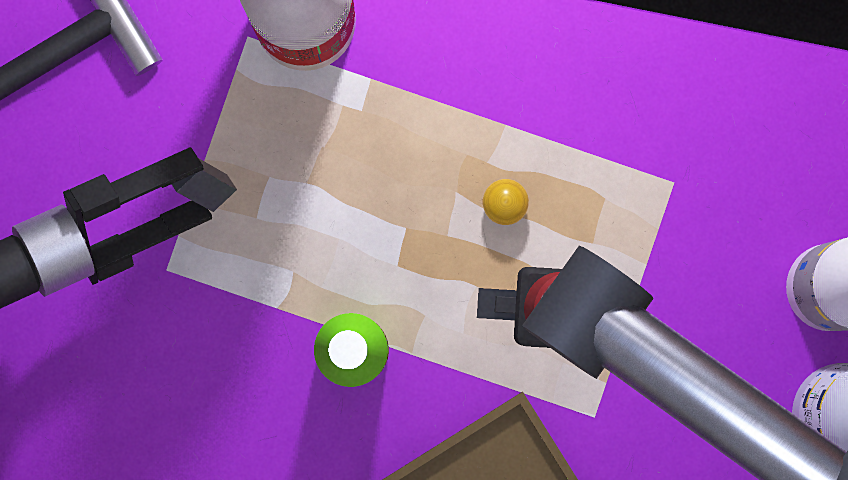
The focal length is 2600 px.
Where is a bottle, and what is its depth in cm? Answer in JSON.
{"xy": [351, 350], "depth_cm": 202.2}
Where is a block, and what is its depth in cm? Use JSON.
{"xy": [206, 187], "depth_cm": 216.1}
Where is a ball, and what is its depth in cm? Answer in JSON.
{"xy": [505, 202], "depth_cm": 221.9}
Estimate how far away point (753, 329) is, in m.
2.25
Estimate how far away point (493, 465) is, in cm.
224.6
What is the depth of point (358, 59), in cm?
226.4
